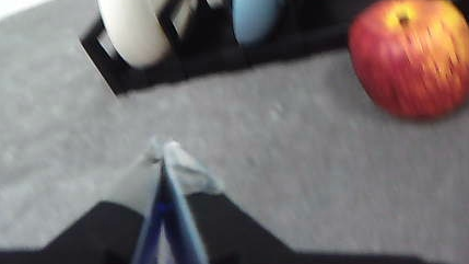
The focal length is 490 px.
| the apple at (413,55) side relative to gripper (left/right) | right |
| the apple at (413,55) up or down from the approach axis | down |
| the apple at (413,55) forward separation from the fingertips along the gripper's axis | 15.2 cm |
